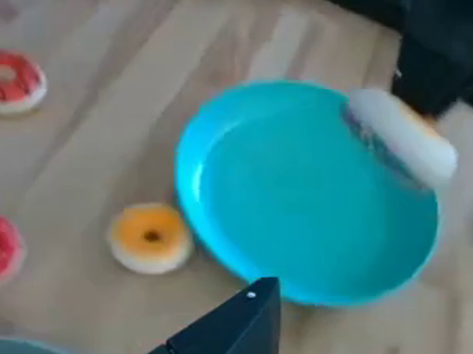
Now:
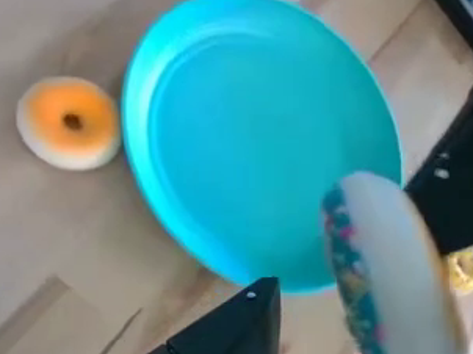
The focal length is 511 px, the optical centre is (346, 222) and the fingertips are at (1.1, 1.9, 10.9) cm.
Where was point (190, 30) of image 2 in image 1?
[208, 135]
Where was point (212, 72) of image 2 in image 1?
[238, 158]
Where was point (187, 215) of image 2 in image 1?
[264, 269]
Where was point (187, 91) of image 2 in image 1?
[225, 180]
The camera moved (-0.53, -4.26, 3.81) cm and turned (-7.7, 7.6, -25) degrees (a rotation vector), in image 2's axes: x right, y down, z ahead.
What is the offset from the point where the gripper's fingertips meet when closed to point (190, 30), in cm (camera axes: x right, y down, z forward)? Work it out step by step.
Same point in image 1: (208, 135)
Lens distortion: small
Corrected for the turn = (208, 135) rotated by (7.7, -7.6, 25) degrees = (197, -11)
Disparity in y = -11 - 30 = -41 px
Pixels from centre = -11 - 222 = -233 px
Depth = (focal length · move down - pixels from centre · move ahead) / disparity = (511 · (-4.26) - (-233) · 3.81) / (-41) = (-2176.86 - (-887.73)) / (-41) = -1289.13 / (-41) = 31.4 cm
Right of the camera = (x - centre x) · depth / focal length = (190 - 346) · 31.4 / 511 = -9.6 cm
Down from the camera = (y - centre y) · depth / focal length = (30 - 222) · 31.4 / 511 = -11.8 cm
From the fingertips = (right, down, depth) - fingertips = (-9.6, -11.8, 31.4) - (1.1, 1.9, 10.9) = (-10.7, -13.7, 20.5) cm
If I closed now, would that point be between the fingertips? no
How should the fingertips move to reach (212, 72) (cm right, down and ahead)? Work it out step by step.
Same point in image 1: (238, 158)
Lens distortion: small
Corrected for the turn = (238, 158) rotated by (7.7, -7.6, 25) degrees = (218, 27)
Disparity in y = 27 - 72 = -45 px
Pixels from centre = 27 - 222 = -195 px
Depth = (focal length · move down - pixels from centre · move ahead) / disparity = (511 · (-4.26) - (-195) · 3.81) / (-45) = (-2176.86 - (-742.95)) / (-45) = -1433.91 / (-45) = 31.9 cm
Right of the camera = (x - centre x) · depth / focal length = (212 - 346) · 31.9 / 511 = -8.4 cm
Down from the camera = (y - centre y) · depth / focal length = (72 - 222) · 31.9 / 511 = -9.4 cm
From the fingertips = (right, down, depth) - fingertips = (-8.4, -9.4, 31.9) - (1.1, 1.9, 10.9) = (-9.5, -11.3, 21.0) cm
If I closed now, would that point be between the fingertips? no
